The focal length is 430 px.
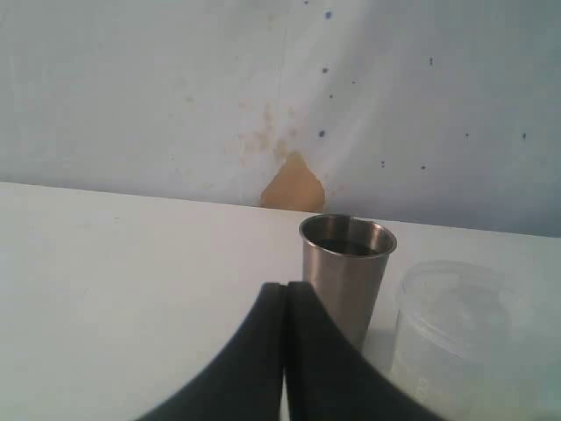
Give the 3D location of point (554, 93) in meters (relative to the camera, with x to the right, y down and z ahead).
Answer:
(0.425, -0.151, 0.673)

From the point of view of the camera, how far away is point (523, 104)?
0.68 m

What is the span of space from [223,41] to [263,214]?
283 millimetres

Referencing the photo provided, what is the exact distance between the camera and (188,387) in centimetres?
6.8

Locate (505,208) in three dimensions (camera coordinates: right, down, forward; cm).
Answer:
(38.8, 2.9, 74.7)

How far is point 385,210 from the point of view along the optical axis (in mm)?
763

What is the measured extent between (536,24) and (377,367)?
1.809 feet

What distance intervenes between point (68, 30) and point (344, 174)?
1.635ft

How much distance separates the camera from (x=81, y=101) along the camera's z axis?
0.72m

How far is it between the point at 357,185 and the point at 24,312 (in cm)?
51.7

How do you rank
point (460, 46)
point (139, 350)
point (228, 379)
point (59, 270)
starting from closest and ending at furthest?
point (228, 379)
point (139, 350)
point (59, 270)
point (460, 46)

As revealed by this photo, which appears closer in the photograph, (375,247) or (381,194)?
(375,247)

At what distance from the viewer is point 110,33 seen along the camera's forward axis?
68.3 centimetres

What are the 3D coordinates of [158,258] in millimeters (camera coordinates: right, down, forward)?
(-155, 86, 556)

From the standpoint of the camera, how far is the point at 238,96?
0.70 m

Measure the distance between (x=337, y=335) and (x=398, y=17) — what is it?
65.3 centimetres

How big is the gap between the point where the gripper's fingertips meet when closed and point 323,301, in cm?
27.6

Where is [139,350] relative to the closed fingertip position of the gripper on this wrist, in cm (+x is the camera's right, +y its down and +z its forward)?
(-12.9, 11.4, 27.9)

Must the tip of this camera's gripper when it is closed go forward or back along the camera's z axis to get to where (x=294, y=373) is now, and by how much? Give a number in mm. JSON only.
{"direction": "back", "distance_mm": 27}

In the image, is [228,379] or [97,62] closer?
[228,379]

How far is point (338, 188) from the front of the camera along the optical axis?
752 mm

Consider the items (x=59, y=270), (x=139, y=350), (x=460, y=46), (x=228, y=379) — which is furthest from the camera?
(x=460, y=46)

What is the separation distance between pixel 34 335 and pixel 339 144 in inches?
19.86

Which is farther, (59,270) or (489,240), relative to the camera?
(489,240)

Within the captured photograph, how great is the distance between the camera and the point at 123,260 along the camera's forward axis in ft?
1.79

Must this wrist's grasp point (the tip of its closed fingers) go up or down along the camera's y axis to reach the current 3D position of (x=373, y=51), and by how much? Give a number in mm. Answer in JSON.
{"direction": "up", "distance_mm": 248}

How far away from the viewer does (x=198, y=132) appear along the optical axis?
731 mm
